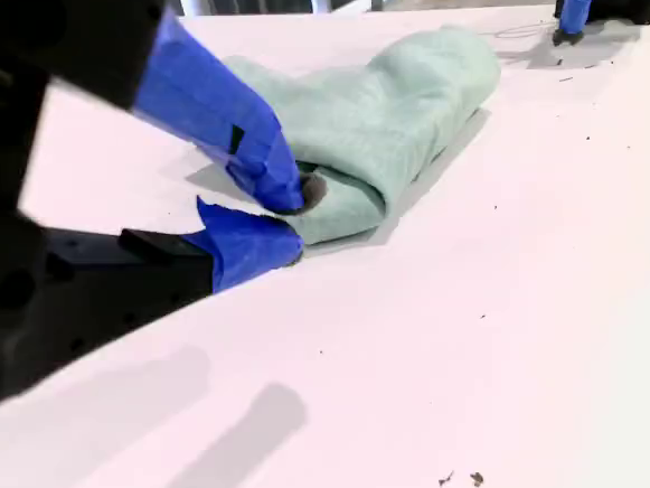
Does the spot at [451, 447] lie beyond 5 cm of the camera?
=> Yes
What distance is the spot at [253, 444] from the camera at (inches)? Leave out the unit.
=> 5.5
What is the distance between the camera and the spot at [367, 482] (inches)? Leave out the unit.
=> 4.9
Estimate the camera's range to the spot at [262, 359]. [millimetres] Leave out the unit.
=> 167
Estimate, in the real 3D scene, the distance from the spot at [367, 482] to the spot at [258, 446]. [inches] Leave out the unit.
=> 1.3
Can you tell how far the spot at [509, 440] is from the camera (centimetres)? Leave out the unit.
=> 13.0
